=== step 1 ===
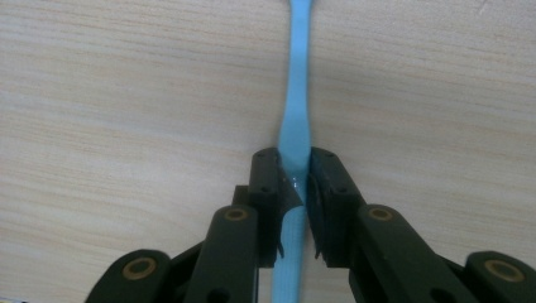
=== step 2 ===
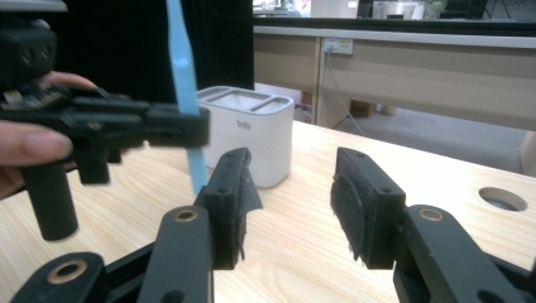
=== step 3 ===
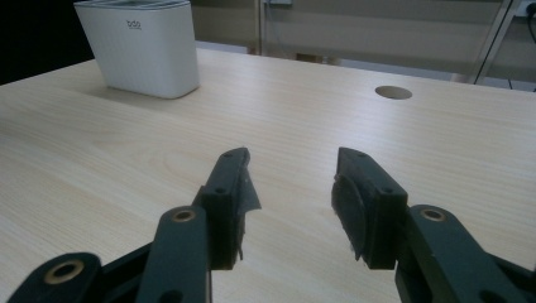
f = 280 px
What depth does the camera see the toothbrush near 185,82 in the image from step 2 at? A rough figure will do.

174mm

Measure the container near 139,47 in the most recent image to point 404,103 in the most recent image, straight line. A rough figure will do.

340mm

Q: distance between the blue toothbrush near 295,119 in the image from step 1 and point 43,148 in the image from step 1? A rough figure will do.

110mm

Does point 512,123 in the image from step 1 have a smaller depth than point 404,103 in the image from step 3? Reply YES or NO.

YES

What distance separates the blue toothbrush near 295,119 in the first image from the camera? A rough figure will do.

93mm

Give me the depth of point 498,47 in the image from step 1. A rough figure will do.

90mm

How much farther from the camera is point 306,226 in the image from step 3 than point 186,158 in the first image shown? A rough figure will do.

77mm

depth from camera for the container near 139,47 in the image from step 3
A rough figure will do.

333mm

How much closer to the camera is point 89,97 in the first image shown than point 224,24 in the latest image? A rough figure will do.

1630mm

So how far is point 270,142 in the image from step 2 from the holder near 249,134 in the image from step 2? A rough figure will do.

28mm

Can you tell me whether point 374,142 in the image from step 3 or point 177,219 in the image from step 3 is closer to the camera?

Point 177,219 in the image from step 3

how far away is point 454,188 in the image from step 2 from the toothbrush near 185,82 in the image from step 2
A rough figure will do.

377mm

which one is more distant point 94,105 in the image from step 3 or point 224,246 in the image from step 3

Point 94,105 in the image from step 3

